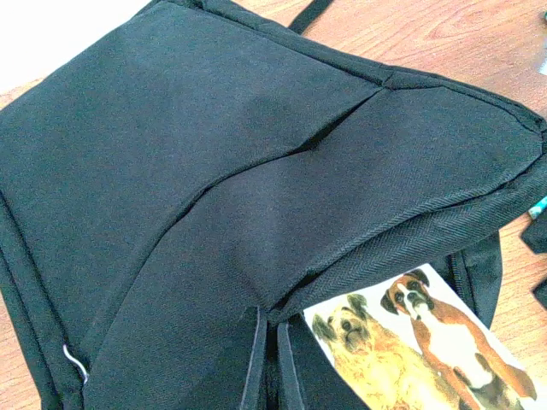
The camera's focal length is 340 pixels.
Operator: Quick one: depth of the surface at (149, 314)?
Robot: Roughly 17 centimetres
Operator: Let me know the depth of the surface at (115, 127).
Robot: Roughly 26 centimetres
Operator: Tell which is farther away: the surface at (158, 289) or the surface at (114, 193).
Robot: The surface at (114, 193)
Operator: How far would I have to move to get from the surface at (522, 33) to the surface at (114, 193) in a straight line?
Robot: Roughly 46 centimetres
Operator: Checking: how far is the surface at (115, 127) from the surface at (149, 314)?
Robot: Roughly 16 centimetres
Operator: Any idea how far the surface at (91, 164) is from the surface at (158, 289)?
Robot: Roughly 14 centimetres
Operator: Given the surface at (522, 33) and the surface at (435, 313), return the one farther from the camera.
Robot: The surface at (522, 33)
